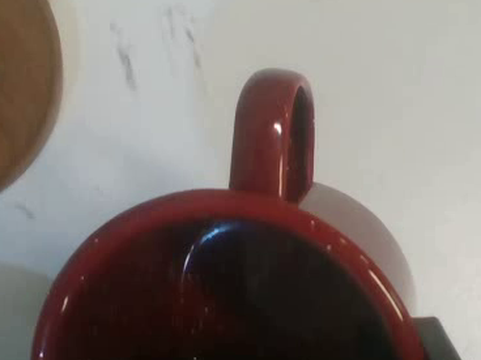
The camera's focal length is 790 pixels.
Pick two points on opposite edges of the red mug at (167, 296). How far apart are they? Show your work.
Actual size ~ 7.1 cm
Edge pixels: (35, 333), (355, 245)
Size in the image = sqrt((355 - 35)**2 + (333 - 245)**2) = 332 px
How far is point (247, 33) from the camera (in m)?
0.387
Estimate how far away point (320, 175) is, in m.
0.383
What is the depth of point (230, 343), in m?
0.233
